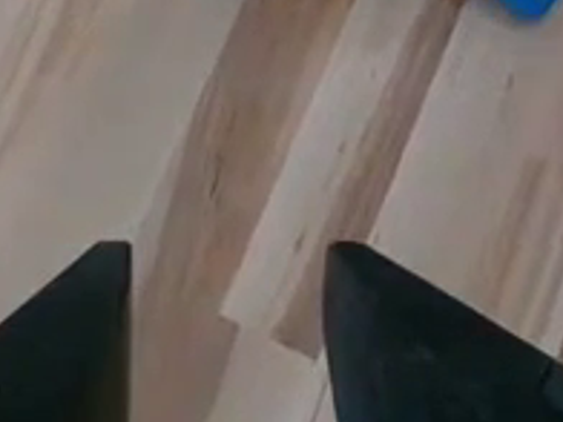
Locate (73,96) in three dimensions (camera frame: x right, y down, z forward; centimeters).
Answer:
(-9.0, -5.0, 39.1)

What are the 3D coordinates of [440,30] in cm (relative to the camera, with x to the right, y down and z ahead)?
(6.8, -7.9, 41.1)

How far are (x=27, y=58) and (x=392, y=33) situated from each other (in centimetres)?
15.9

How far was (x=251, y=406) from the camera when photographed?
386 millimetres

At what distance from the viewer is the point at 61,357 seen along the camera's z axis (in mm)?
74

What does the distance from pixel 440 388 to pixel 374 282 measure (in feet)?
0.067

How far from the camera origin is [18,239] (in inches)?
15.05

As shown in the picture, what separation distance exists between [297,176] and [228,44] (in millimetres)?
64

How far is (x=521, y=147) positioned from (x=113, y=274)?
33.4 cm

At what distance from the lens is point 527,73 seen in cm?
41.3

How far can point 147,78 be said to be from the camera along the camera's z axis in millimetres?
395

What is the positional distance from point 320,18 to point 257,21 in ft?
0.090

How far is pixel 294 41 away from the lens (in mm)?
404

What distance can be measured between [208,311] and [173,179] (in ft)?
0.186

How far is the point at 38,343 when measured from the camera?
0.250 ft

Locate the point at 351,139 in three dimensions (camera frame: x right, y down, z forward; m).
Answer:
(0.028, -0.031, 0.402)

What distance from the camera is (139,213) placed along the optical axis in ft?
1.277

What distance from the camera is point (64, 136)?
1.276ft
